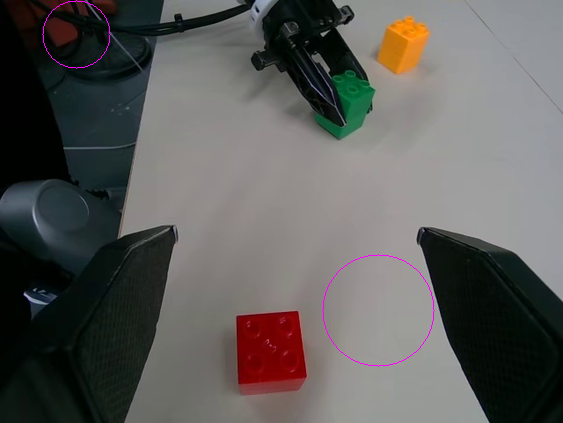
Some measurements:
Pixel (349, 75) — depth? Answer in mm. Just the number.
273

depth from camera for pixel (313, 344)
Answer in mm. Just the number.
191

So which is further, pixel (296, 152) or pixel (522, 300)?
pixel (296, 152)

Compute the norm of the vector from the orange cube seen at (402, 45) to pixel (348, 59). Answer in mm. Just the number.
66

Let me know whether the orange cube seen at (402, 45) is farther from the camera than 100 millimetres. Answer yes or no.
yes

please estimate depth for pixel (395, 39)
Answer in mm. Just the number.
318

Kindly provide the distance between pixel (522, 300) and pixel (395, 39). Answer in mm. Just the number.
317

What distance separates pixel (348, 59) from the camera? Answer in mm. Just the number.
288

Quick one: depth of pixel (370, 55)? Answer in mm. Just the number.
354

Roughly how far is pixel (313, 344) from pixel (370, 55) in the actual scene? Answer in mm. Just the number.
295

